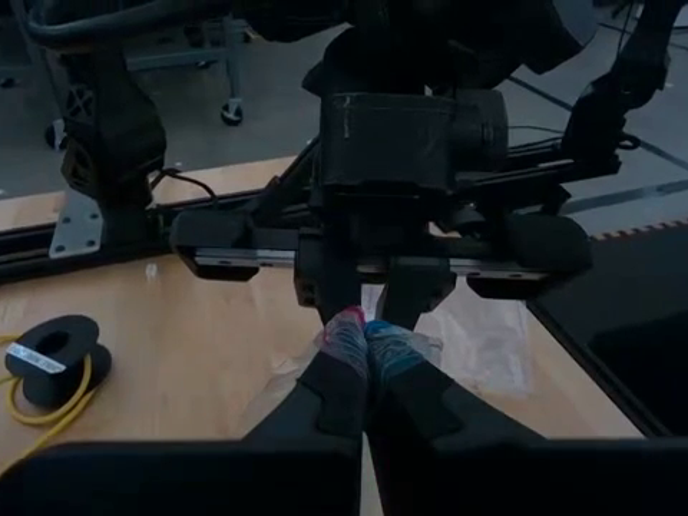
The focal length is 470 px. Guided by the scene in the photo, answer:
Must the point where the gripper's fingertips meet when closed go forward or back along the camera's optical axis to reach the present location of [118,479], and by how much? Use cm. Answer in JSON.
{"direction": "back", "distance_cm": 7.5}

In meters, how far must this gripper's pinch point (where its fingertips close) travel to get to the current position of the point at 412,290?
0.097

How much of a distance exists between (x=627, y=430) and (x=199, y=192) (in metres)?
0.500

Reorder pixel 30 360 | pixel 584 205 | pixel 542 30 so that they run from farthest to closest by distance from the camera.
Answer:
pixel 584 205, pixel 30 360, pixel 542 30

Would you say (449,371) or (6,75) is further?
(6,75)

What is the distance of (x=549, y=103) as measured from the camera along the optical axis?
9.261 feet

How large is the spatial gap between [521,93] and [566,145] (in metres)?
2.576

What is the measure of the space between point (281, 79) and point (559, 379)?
10.545 feet

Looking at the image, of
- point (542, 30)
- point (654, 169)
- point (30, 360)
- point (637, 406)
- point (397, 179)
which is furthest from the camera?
point (654, 169)

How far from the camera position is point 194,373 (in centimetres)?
38.1

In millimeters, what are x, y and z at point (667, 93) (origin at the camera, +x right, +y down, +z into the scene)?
(2082, -1058, 3063)

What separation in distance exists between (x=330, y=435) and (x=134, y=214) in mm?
476

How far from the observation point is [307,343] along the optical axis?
0.411 m

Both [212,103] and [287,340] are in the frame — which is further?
[212,103]

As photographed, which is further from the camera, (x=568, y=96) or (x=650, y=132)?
(x=568, y=96)

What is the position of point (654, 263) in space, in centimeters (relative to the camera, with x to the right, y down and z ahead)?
(33.5, 0.6, 51.2)

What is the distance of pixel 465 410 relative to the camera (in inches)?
2.59

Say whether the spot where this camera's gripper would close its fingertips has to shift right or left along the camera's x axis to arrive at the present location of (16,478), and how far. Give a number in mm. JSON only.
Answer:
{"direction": "left", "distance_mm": 31}

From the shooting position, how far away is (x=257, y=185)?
0.602m

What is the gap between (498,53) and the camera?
7.92 inches

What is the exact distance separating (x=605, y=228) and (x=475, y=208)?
153.8 cm

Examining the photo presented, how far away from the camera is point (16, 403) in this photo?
351 mm

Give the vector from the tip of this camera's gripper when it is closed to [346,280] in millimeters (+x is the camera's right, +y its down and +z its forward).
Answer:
(-5, -10, 93)

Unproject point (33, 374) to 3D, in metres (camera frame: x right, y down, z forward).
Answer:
(-0.228, 0.086, 0.328)

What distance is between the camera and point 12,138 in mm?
2424

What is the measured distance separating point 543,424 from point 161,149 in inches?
16.48

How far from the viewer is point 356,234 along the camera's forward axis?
0.674 ft
